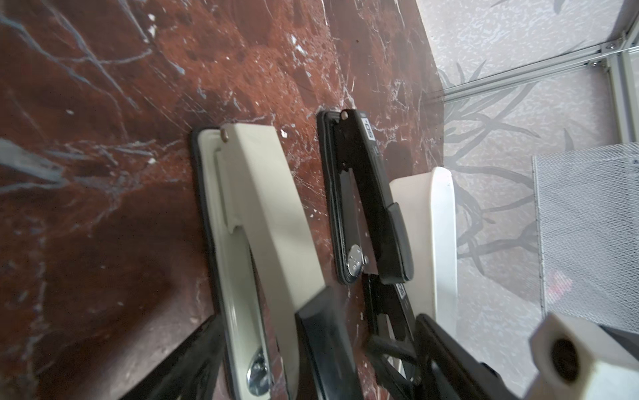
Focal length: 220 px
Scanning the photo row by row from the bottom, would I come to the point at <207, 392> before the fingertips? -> Yes.
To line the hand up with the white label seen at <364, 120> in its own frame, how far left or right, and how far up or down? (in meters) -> Right by 0.042 meters, up by 0.058 meters.
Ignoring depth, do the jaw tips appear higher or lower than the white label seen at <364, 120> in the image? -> Lower.
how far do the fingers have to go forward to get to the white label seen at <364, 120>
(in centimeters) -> 13.6 centimeters.
